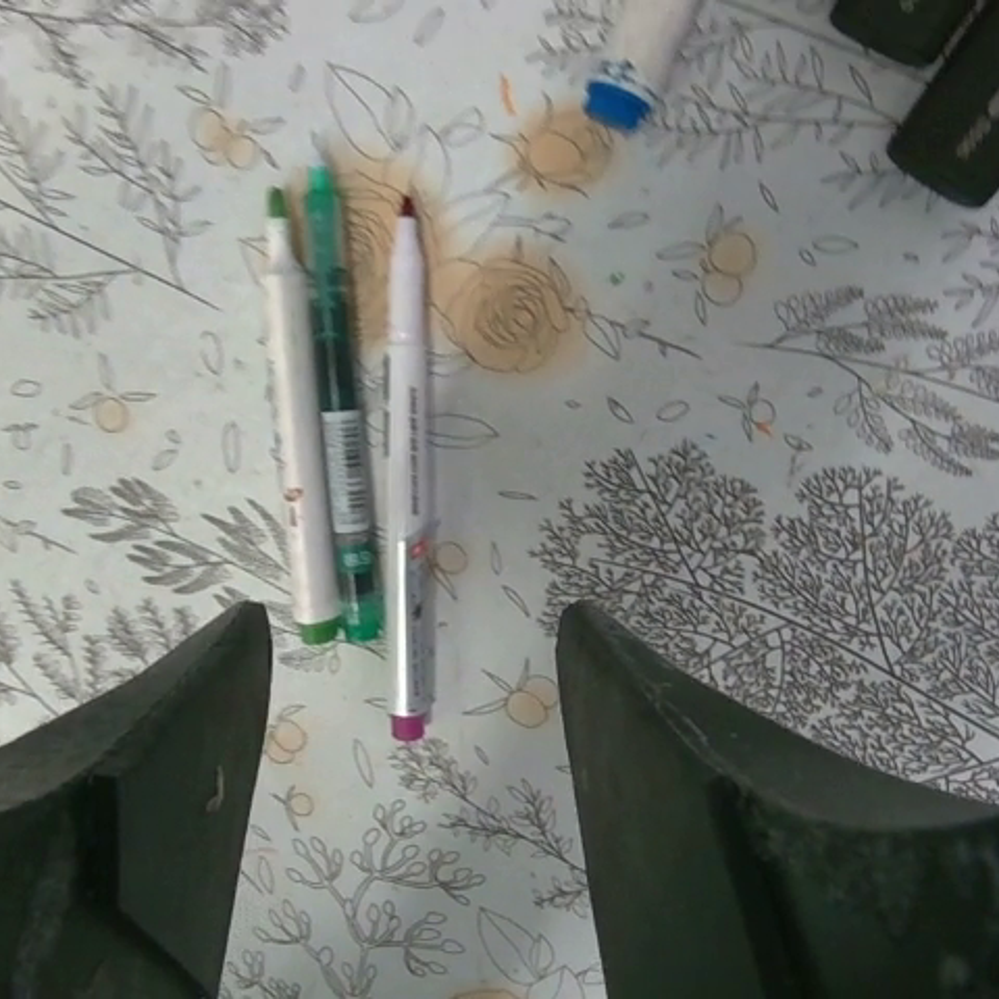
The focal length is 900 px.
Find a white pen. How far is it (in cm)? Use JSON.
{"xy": [288, 286], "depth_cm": 21.4}
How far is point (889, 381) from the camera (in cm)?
20.2
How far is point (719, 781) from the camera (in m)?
0.075
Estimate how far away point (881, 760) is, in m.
0.218
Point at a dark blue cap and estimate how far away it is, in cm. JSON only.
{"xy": [619, 109], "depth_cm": 19.3}
